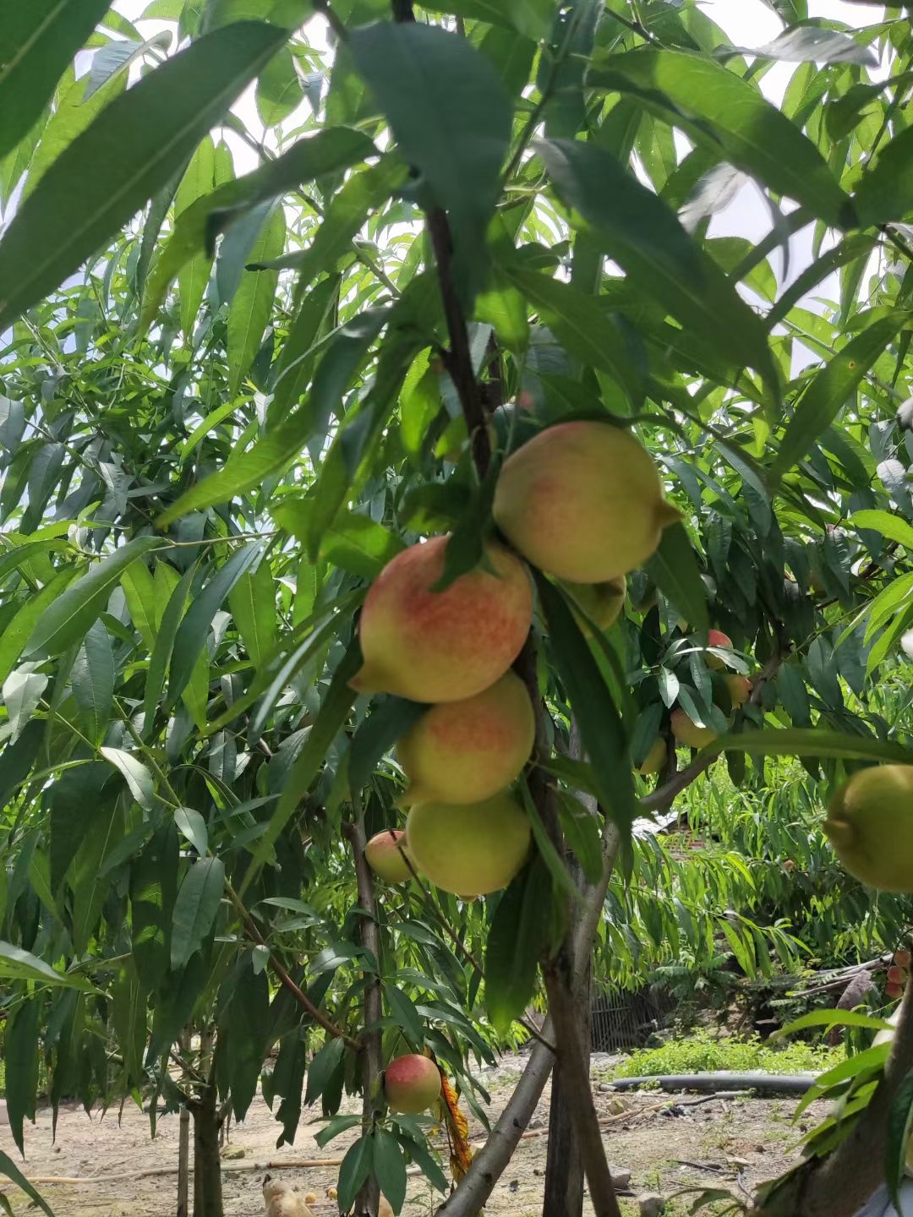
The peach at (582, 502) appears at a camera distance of 63.5 centimetres.
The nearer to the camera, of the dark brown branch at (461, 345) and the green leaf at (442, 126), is the green leaf.
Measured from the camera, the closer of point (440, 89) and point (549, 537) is point (440, 89).
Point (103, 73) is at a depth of 88.5 centimetres.
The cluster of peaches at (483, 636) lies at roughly 63.5 centimetres from the camera.
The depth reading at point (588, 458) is 64.5 centimetres.
